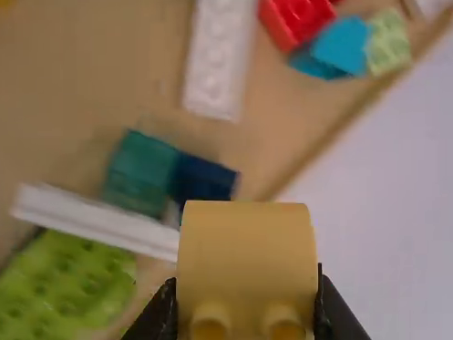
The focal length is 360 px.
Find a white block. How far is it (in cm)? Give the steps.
Location: (226, 10)
Edge pixels: (192, 27), (252, 36)
Span in the image = √((252 − 192)² + (36 − 27)²) = 61 px
Real span ≈ 3.5 cm
Distance from the camera = focal length × real span / span in the image = 360 × 3.5 / 61 = 20.7 cm
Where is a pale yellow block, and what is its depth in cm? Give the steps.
Location: (246, 263)
Edge pixels: (177, 293), (315, 293)
Span in the image = 315 − 177 = 138 px
Real span ≈ 3.1 cm
Distance from the camera = focal length × real span / span in the image = 360 × 3.1 / 138 = 8.1 cm
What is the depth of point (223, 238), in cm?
8.5
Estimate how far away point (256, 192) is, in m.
0.227
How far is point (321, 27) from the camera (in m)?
0.203
